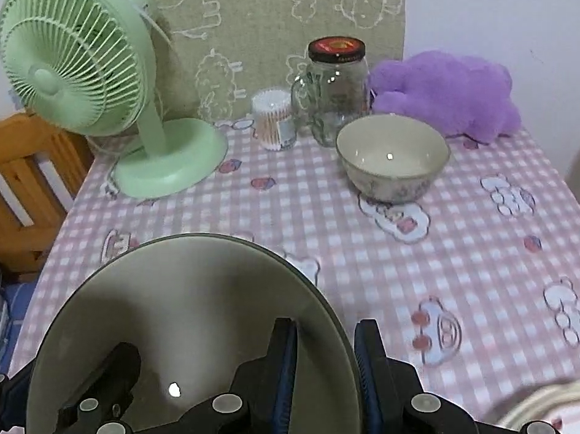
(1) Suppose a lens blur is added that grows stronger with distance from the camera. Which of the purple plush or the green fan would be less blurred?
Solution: The green fan.
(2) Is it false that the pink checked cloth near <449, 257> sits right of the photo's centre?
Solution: No.
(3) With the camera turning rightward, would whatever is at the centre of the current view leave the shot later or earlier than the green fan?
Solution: Later.
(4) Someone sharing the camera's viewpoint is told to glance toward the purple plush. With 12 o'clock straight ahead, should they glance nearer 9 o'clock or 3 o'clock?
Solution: 3 o'clock.
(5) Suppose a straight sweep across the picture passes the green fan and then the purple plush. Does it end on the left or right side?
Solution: Right.
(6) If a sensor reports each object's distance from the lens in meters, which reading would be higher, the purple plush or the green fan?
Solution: The purple plush.
